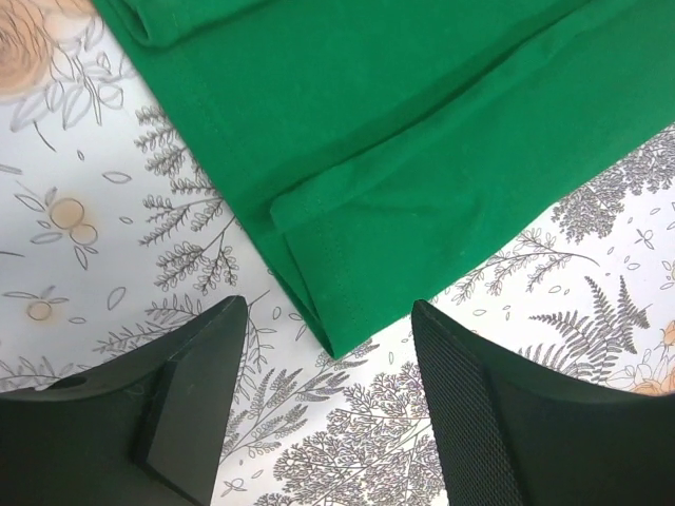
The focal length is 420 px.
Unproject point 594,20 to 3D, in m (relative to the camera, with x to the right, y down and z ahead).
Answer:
(0.132, -0.118, 0.203)

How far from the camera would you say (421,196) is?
200 mm

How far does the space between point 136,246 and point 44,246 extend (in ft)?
0.112

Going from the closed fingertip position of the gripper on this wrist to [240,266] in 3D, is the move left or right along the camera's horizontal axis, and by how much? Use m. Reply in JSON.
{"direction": "left", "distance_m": 0.038}

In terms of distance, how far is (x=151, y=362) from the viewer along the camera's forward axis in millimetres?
86

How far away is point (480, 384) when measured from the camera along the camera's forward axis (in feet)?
0.264

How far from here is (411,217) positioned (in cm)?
20.1

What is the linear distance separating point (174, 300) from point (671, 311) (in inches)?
12.22

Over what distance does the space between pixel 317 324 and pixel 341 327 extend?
0.012 meters

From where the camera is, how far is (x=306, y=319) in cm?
20.1

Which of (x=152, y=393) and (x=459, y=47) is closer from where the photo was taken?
(x=152, y=393)

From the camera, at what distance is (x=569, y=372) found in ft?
0.848

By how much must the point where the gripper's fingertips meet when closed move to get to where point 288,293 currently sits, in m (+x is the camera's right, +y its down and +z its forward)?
(-0.018, -0.001, 0.047)

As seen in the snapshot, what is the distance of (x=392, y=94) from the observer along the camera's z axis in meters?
0.187

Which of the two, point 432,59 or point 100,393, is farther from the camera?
point 432,59

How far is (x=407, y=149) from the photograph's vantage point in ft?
0.635

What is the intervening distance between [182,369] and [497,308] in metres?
0.190

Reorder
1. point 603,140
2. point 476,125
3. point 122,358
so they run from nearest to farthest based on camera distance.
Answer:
point 122,358
point 476,125
point 603,140

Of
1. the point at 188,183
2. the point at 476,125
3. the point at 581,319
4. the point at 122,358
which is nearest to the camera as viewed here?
the point at 122,358

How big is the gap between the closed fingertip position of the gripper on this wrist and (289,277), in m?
0.047

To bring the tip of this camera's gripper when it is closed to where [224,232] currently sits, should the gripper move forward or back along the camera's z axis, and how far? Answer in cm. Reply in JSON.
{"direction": "forward", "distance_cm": 3.2}

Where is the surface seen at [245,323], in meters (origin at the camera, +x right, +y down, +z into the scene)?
(-0.033, 0.026, 0.163)

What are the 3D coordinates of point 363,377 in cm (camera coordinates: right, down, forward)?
(1.8, 6.4, 21.8)

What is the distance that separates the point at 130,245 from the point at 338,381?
0.392 ft

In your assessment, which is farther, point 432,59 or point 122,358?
point 432,59

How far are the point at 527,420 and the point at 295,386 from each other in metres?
0.159

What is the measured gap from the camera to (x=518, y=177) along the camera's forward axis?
0.211 meters
